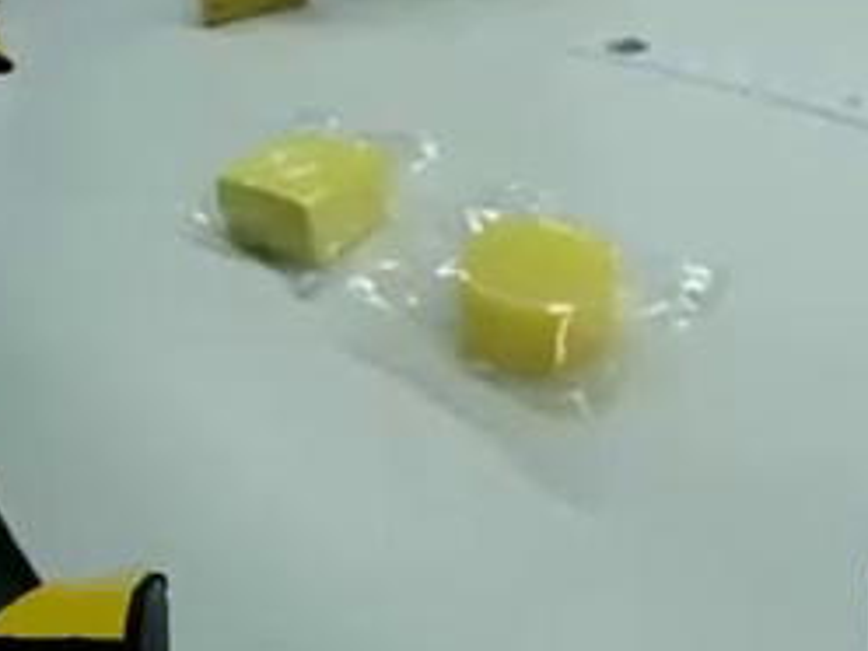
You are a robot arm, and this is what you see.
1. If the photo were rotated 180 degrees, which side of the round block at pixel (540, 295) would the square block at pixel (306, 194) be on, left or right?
Right
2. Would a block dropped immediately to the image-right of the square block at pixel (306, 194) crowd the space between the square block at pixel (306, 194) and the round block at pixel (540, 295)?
Yes
